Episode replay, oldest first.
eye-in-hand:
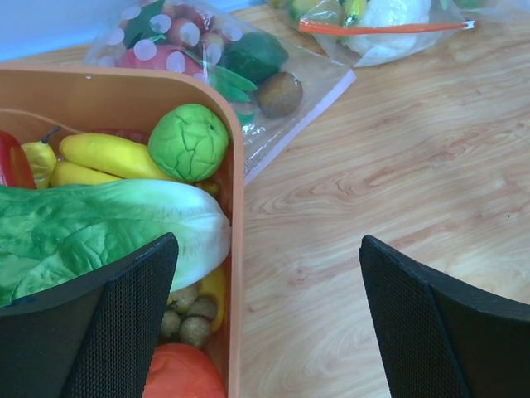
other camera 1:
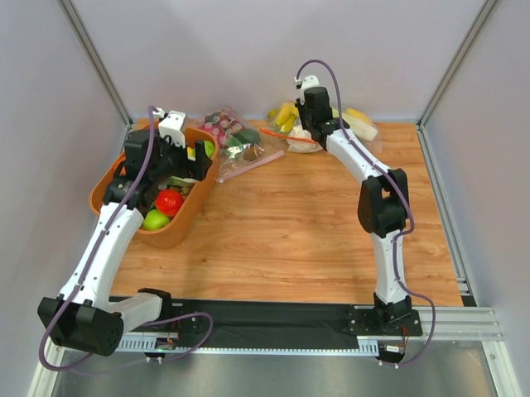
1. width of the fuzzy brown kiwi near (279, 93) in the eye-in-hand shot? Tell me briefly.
Somewhere near 6.5 centimetres.
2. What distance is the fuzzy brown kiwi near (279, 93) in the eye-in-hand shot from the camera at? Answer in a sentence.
The camera is 43.4 centimetres from the fuzzy brown kiwi near (279, 93) in the eye-in-hand shot.
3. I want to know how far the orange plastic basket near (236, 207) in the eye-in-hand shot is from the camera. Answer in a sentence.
I'd estimate 26.0 centimetres.
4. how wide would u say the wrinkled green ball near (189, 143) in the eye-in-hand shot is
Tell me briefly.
Just about 6.9 centimetres.
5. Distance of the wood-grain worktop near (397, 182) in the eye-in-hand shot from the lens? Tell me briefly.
Maybe 46.4 centimetres.
